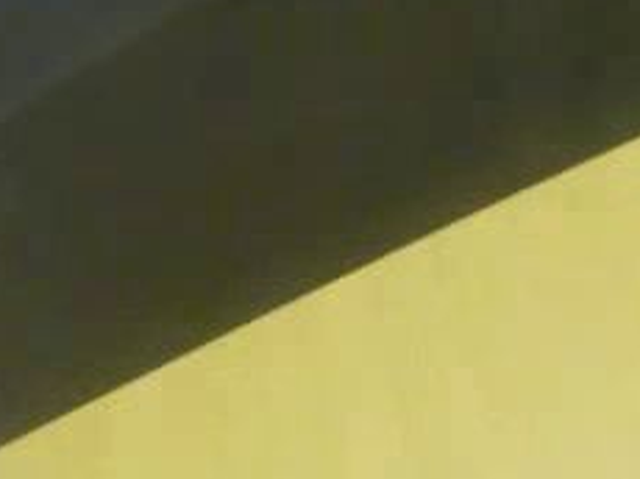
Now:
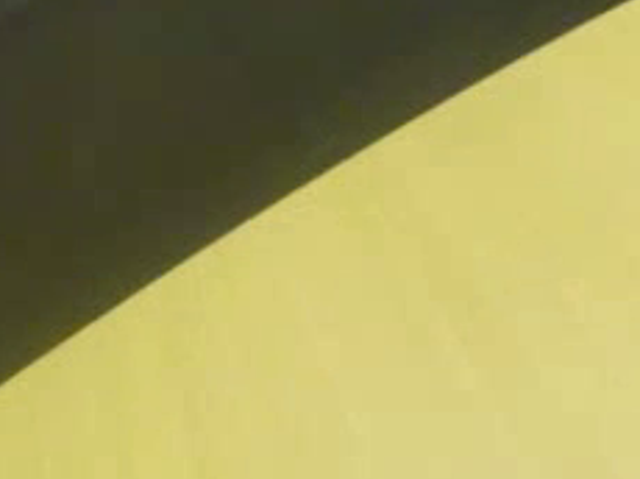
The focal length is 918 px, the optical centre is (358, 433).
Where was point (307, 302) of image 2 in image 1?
[534, 303]
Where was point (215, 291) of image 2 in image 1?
[428, 283]
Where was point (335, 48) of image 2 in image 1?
[559, 57]
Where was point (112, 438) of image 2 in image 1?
[311, 420]
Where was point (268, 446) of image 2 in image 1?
[494, 442]
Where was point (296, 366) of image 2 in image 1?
[524, 365]
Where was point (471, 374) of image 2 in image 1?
out of view
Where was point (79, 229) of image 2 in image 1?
[273, 209]
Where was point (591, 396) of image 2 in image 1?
out of view
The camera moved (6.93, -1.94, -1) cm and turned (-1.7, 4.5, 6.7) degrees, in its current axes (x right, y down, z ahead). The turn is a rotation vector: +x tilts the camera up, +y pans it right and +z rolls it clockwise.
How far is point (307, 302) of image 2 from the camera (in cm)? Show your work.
Same point in image 1: (534, 303)
Lens distortion: too large to triangulate
Depth ≈ 46.9 cm
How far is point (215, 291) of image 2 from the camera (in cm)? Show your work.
Same point in image 1: (428, 283)
Lens distortion: too large to triangulate
Depth ≈ 51.9 cm
